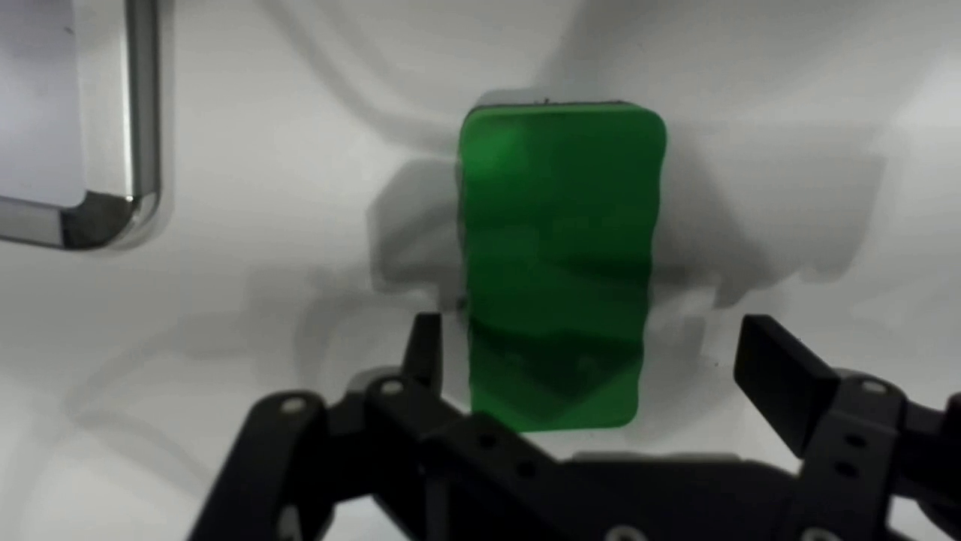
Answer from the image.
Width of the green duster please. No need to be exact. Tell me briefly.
Around 55mm, I'd say.

